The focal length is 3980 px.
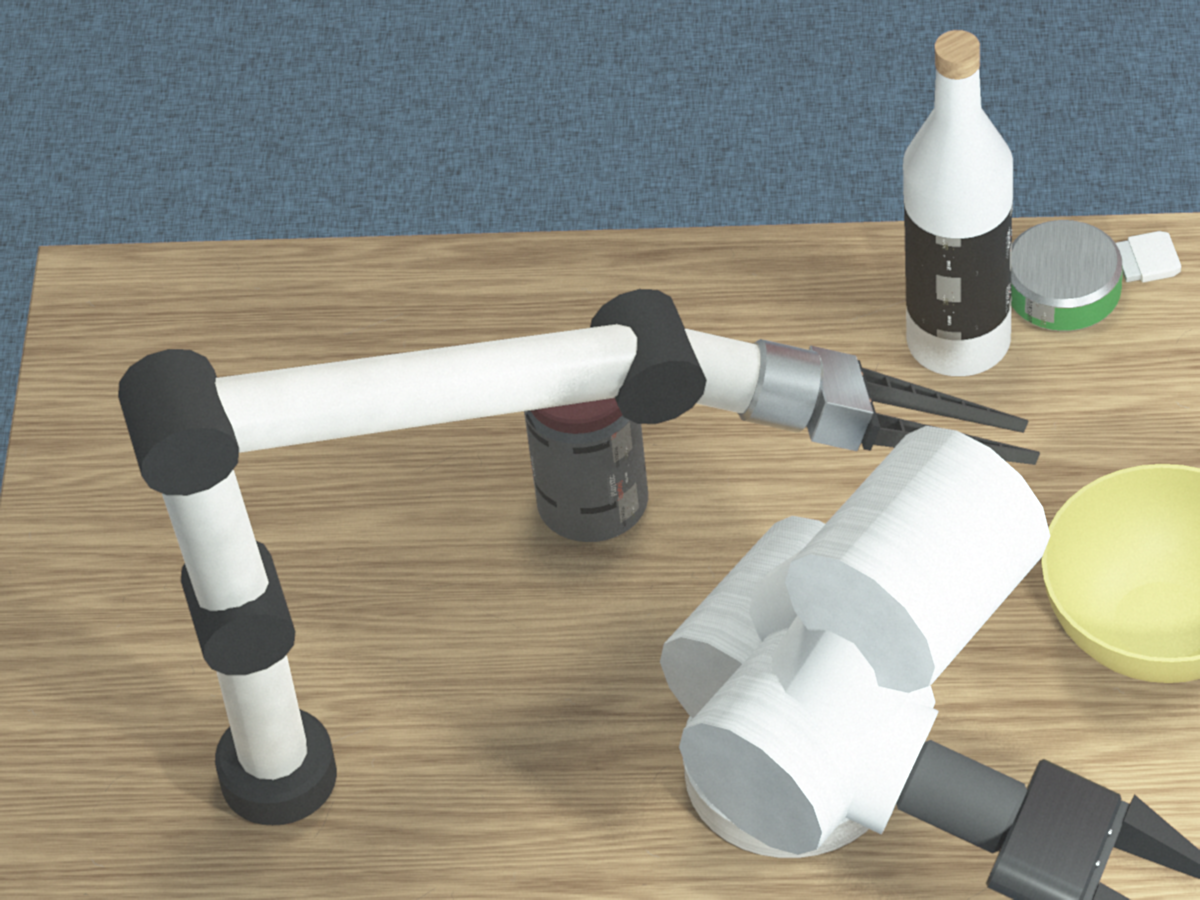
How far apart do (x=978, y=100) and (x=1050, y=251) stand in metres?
0.232

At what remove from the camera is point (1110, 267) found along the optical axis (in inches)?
113.91

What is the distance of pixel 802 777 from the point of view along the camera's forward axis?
2.400 metres

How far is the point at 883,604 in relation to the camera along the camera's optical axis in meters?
2.325

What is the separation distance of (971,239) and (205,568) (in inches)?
24.48

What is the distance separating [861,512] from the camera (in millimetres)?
2353

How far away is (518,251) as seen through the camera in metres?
2.992

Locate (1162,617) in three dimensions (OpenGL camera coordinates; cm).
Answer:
(38.6, -11.5, -273.2)

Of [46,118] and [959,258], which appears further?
[46,118]

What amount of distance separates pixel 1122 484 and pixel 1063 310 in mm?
193

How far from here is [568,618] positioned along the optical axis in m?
2.773

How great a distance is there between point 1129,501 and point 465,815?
507 mm

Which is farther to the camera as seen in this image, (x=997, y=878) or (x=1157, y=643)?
(x=1157, y=643)

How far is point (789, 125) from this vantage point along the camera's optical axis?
3927 mm

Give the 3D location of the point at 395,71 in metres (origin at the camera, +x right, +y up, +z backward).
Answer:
(-0.206, 0.382, -4.014)

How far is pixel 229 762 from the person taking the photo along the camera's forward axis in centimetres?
267.5

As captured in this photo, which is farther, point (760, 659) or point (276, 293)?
point (276, 293)

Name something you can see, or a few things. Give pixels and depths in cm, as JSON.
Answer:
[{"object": "jar", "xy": [587, 469], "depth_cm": 274.3}, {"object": "can", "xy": [1065, 275], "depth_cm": 289.2}]
